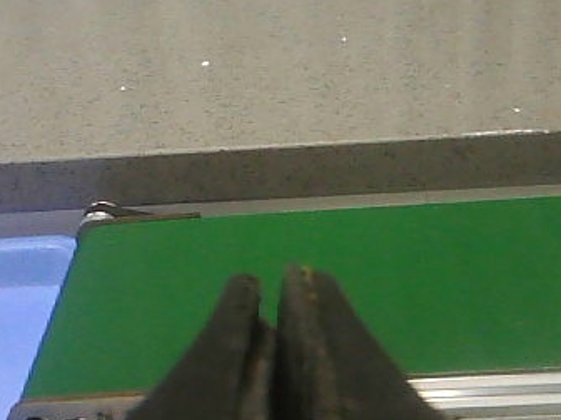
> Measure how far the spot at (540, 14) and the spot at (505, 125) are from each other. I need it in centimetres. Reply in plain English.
distance from the spot at (540, 14) to the spot at (505, 125) is roughly 22.9 centimetres
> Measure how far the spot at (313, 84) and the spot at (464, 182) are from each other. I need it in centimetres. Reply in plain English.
distance from the spot at (313, 84) to the spot at (464, 182) is roughly 14.4 centimetres
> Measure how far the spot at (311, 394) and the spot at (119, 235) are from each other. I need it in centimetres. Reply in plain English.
distance from the spot at (311, 394) to the spot at (119, 235) is roughly 44.0 centimetres
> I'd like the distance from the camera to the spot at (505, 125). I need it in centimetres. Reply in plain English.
The spot at (505, 125) lies at roughly 55.0 centimetres from the camera.
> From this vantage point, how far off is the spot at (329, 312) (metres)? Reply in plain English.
From where the picture was taken, the spot at (329, 312) is about 0.100 metres away.
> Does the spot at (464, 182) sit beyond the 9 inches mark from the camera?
Yes.
